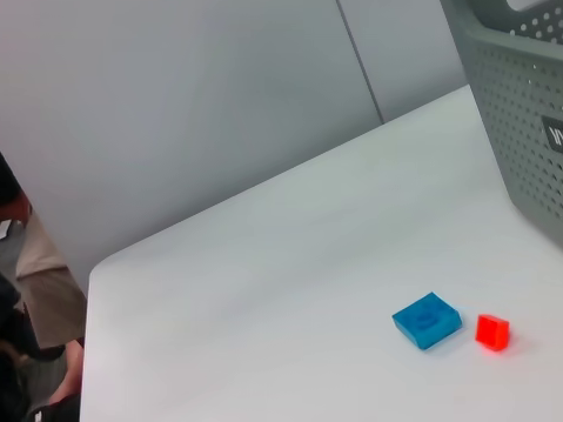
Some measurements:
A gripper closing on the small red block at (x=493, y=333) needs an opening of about 0.7 in.
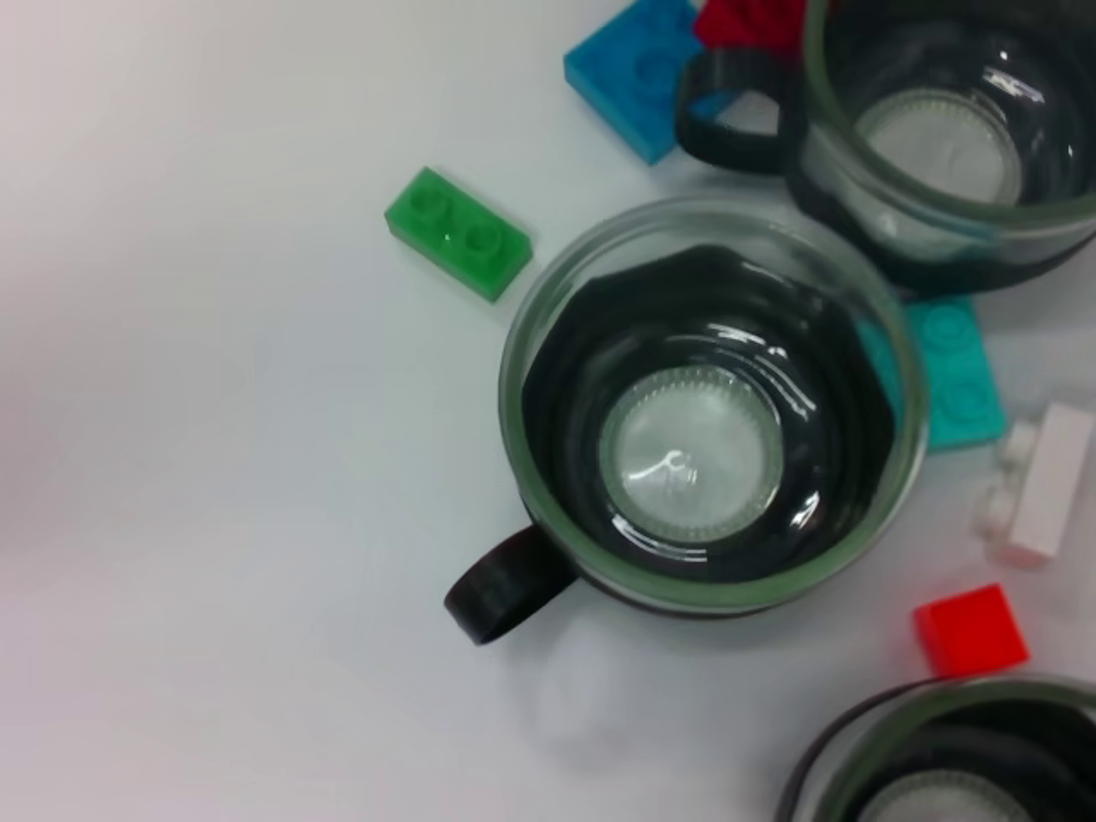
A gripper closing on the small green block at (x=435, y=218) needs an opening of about 0.7 in.
